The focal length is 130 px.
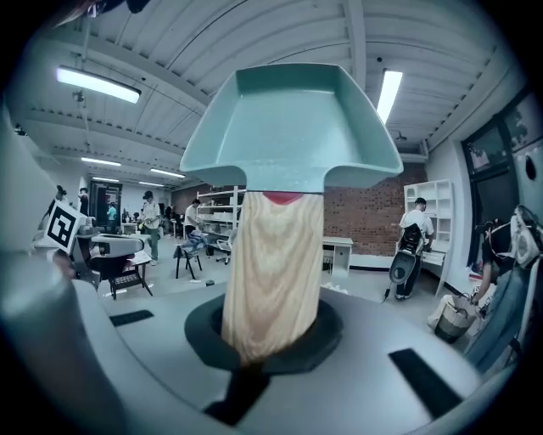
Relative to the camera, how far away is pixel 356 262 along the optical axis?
268.1 centimetres

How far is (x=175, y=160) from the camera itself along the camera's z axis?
358.5cm

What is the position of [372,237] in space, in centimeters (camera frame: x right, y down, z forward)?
(242.4, 53.9, 254.2)

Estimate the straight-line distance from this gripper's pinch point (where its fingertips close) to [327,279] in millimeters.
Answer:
2863

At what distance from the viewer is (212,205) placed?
424.4 centimetres

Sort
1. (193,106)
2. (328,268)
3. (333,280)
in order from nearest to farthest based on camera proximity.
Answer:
(193,106) → (333,280) → (328,268)

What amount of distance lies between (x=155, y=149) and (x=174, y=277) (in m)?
3.45

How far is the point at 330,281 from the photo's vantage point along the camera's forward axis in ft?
7.48

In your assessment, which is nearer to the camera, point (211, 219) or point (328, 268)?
point (328, 268)

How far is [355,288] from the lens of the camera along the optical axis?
6.408ft

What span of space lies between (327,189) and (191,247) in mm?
3262

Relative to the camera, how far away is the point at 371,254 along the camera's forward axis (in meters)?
2.54

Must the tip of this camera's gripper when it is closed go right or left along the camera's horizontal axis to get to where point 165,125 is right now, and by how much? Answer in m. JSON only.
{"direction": "left", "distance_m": 2.109}

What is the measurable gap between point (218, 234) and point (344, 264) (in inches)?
143.42

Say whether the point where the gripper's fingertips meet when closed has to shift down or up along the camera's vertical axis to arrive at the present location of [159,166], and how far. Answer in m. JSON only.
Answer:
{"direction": "up", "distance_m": 1.921}

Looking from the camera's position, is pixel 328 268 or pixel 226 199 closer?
pixel 328 268

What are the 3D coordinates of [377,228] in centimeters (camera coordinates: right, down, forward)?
(254.9, 31.7, 248.5)

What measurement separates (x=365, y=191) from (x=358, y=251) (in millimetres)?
1435

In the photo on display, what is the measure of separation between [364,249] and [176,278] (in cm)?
414.1

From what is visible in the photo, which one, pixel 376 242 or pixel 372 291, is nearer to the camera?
pixel 372 291

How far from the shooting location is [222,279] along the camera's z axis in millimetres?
2249

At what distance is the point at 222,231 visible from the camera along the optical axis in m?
3.82

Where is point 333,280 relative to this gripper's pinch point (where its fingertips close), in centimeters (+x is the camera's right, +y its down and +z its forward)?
(131.6, 130.7, 221.1)

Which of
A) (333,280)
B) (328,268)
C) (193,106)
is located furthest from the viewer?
(328,268)

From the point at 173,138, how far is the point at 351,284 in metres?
5.02

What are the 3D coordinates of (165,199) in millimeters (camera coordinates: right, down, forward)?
(-5366, -799, 5606)

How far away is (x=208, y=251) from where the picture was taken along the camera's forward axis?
11.766 feet
